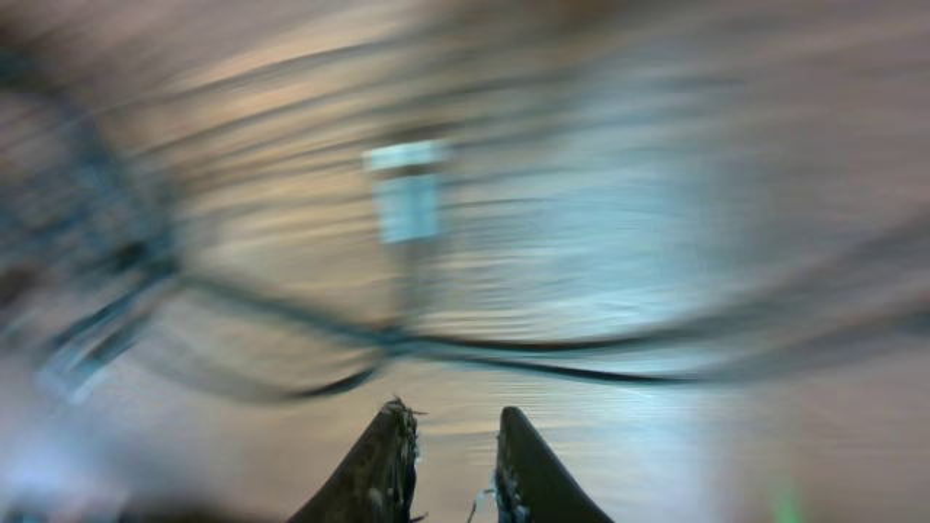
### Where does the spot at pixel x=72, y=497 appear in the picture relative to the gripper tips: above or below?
The spot at pixel x=72, y=497 appears below the gripper tips in the picture.

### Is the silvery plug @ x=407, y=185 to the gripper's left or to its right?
Left.

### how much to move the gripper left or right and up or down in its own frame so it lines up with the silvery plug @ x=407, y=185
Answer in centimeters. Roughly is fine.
1 centimeter left and 4 centimeters up.

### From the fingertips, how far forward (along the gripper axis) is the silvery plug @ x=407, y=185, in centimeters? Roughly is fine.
Roughly 4 centimeters.

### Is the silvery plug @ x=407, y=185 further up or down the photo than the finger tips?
The silvery plug @ x=407, y=185 is further up in the photo.

